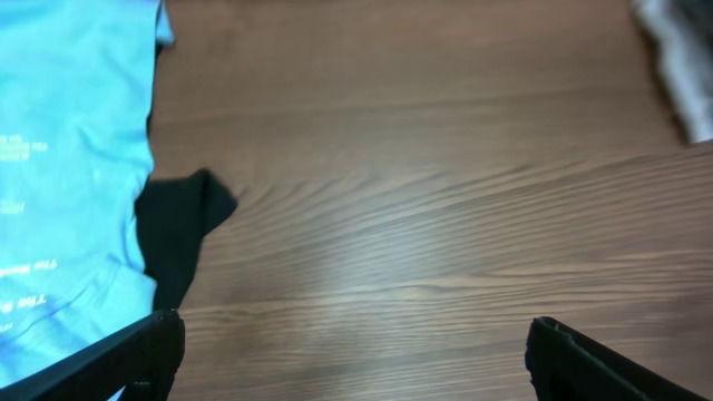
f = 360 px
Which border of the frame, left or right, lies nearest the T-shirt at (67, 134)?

left

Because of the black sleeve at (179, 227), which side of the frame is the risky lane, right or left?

left

